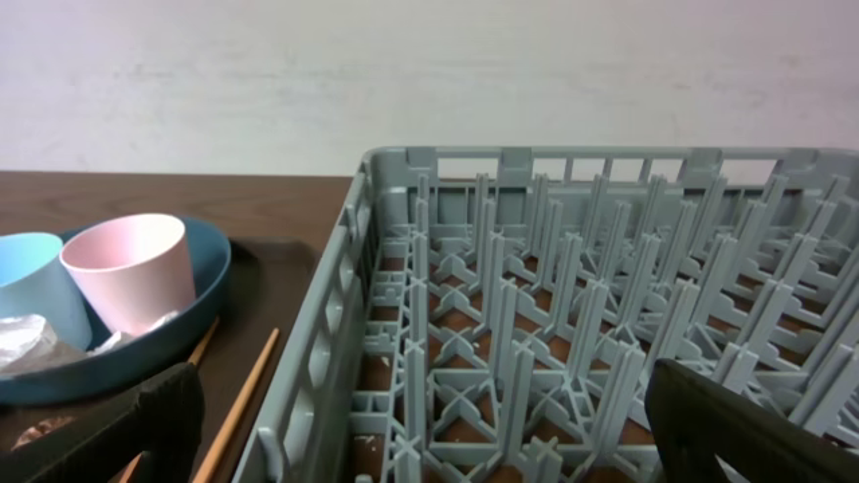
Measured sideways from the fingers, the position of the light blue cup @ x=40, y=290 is 9.7 in left.
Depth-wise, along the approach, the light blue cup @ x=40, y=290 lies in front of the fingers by 6.4 in.
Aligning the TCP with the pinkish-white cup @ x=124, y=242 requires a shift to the left.
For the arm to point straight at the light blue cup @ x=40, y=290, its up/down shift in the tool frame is 2.9 in down.
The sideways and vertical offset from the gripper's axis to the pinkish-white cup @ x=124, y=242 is 8.8 in left and 2.5 in down.
